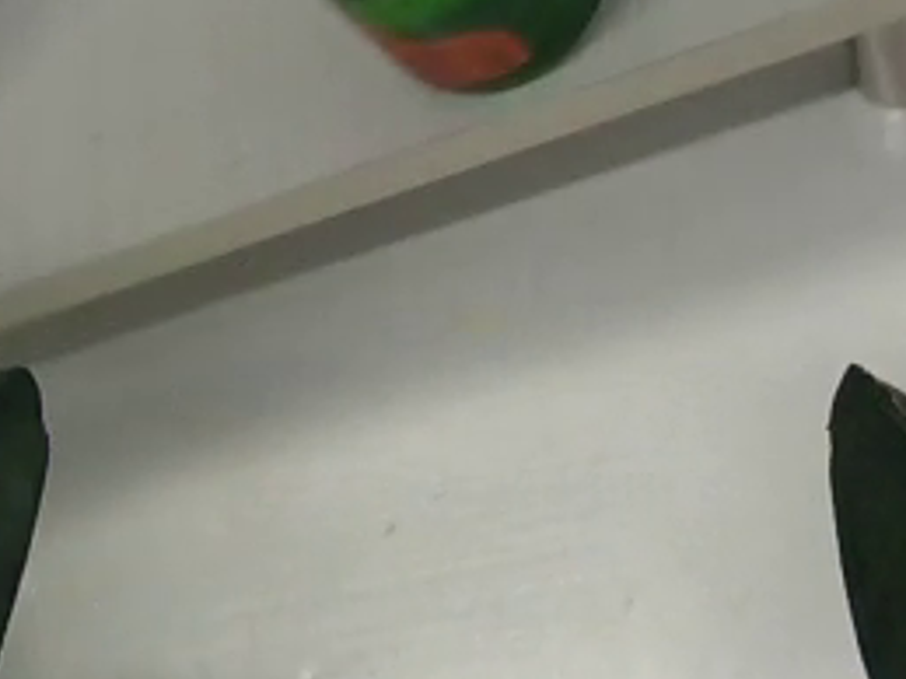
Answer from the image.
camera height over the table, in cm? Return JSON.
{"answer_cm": 32.6}

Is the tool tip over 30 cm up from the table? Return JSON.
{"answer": false}

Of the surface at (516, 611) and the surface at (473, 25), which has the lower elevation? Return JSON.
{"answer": "surface at (516, 611)"}

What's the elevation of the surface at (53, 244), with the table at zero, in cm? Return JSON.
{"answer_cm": 6.4}

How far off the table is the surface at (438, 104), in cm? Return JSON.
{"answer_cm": 6.5}

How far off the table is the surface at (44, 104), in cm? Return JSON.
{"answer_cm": 6.4}

